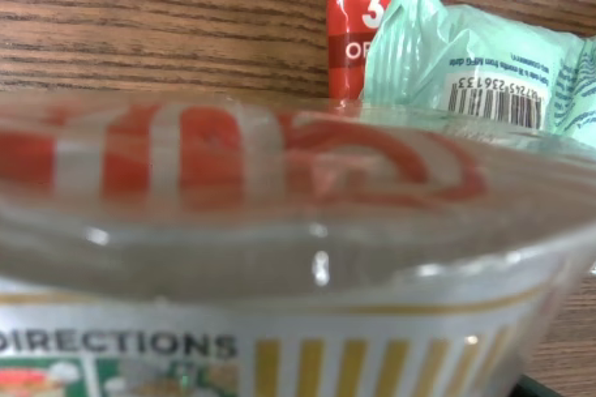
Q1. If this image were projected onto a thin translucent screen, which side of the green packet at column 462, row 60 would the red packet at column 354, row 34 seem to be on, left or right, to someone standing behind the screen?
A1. Right.

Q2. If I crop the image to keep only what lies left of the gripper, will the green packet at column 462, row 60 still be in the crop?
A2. No.

